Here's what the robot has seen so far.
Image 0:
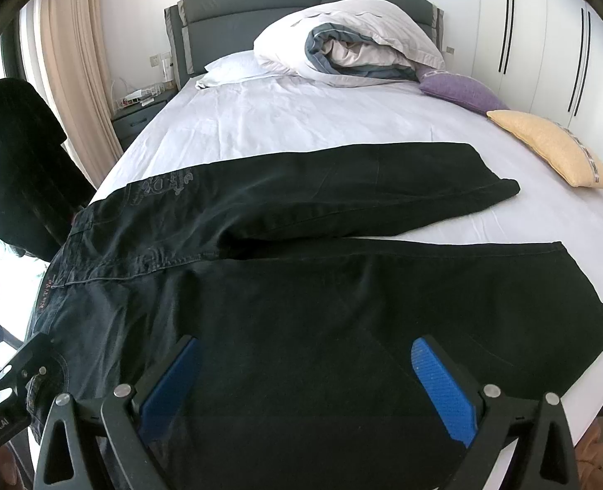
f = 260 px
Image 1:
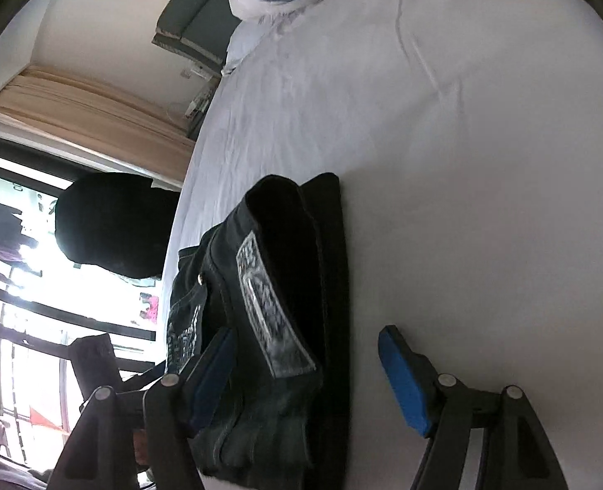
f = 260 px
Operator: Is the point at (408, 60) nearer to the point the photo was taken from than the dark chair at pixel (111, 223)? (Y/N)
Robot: Y
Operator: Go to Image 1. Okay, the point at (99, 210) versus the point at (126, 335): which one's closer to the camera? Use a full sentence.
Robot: Between the point at (99, 210) and the point at (126, 335), the one closer to the camera is the point at (99, 210).
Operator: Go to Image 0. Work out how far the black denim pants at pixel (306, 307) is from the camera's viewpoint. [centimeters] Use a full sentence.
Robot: Relative to the camera, the black denim pants at pixel (306, 307) sit at a depth of 19.6 centimetres.
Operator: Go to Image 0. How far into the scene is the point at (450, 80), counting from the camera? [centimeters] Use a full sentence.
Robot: The picture puts the point at (450, 80) at a depth of 67.7 centimetres.
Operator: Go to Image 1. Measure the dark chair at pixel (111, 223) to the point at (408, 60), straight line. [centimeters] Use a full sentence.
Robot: The dark chair at pixel (111, 223) and the point at (408, 60) sit about 122.0 centimetres from each other.
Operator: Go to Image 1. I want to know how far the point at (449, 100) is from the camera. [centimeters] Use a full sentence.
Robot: The distance from the camera to the point at (449, 100) is 13.4 centimetres.
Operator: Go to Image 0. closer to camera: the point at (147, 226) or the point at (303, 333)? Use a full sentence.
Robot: Comparing how far the point at (147, 226) and the point at (303, 333) are from the camera, the nearer is the point at (303, 333).
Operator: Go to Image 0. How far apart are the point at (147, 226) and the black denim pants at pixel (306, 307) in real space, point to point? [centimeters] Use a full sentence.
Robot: The 3D distance between the point at (147, 226) and the black denim pants at pixel (306, 307) comes to 22.3 centimetres.
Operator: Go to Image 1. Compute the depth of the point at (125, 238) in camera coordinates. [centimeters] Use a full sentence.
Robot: The point at (125, 238) sits 96.4 centimetres from the camera.
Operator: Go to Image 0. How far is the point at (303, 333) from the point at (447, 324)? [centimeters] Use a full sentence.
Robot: The vector from the point at (303, 333) to the point at (447, 324) has a length of 12.0 centimetres.
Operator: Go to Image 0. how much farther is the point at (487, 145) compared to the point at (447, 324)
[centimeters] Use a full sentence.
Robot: Relative to the camera, the point at (487, 145) is deeper than the point at (447, 324) by 24.6 centimetres.
